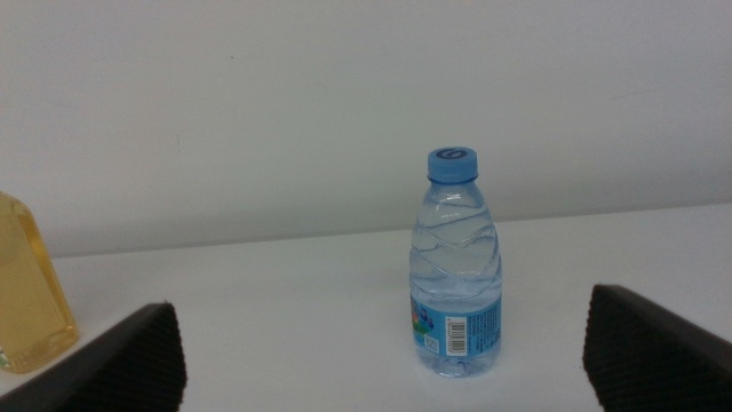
- Is the gap between the camera and the surface at <527, 97> smaller than 32 in? Write 1 for yes and 0 for no.
- 1
- How far back from the lens is the surface at <352, 126>? Measure in inches.
- Roughly 23.9 in from the viewpoint.
- Find the depth of the surface at <279, 144>. Measure in inches.
- Close to 24.3 in.
- farther from camera: the surface at <558, 324> than the surface at <118, 31>? Write 1 for yes and 0 for no.
- 0
- How much distance lies between the surface at <524, 49> and the surface at <118, 31>, point to point? Measure in inches.
- Roughly 17.4 in.
- What's the depth of the surface at <524, 49> in this frame? Measure in inches.
- I'd estimate 22.4 in.
